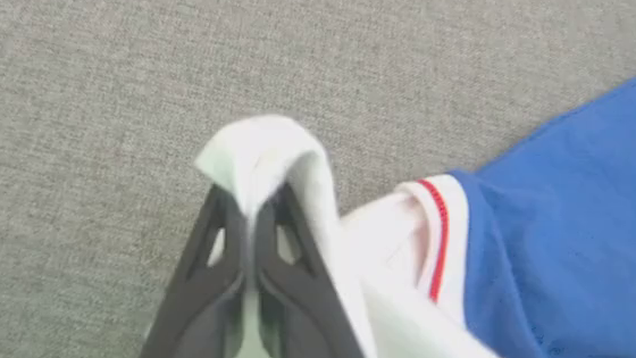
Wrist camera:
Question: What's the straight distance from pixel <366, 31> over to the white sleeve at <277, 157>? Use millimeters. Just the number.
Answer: 109

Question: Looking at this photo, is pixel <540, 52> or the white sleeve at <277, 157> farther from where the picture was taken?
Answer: pixel <540, 52>

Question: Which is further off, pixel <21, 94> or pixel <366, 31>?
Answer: pixel <366, 31>

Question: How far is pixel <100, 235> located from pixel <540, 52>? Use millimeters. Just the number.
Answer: 166

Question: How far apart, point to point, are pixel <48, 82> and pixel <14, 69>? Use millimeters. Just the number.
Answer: 11

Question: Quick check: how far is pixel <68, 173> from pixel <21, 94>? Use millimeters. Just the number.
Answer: 29

